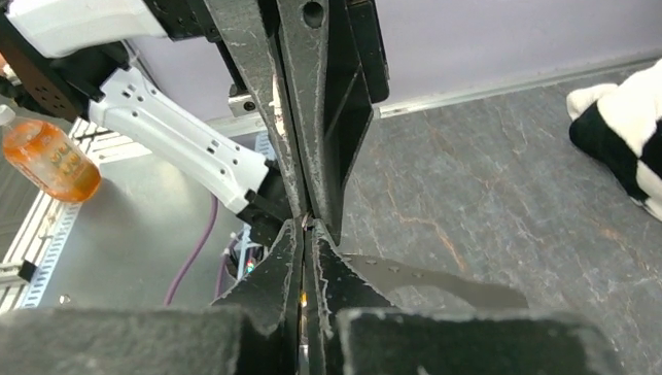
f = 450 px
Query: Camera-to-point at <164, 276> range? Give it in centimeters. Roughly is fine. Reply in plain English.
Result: The photo places the point at <164, 276> at a depth of 64 cm.
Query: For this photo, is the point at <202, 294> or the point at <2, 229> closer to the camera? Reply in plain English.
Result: Of the two, the point at <202, 294> and the point at <2, 229>, the one nearest the camera is the point at <202, 294>.
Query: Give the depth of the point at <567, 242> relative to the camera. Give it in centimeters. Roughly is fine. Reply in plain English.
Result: The distance from the camera to the point at <567, 242> is 53 cm.
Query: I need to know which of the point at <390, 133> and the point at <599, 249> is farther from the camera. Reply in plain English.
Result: Of the point at <390, 133> and the point at <599, 249>, the one sitting further away is the point at <390, 133>.
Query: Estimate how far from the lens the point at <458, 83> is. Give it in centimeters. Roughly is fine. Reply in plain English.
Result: The camera sees the point at <458, 83> at a depth of 78 cm.
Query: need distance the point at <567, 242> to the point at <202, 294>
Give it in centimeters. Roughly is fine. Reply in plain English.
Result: Taking depth into account, the point at <567, 242> and the point at <202, 294> are 47 cm apart.
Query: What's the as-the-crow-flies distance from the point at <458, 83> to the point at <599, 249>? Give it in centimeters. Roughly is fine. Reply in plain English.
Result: The segment joining the point at <458, 83> and the point at <599, 249> has a length of 38 cm.
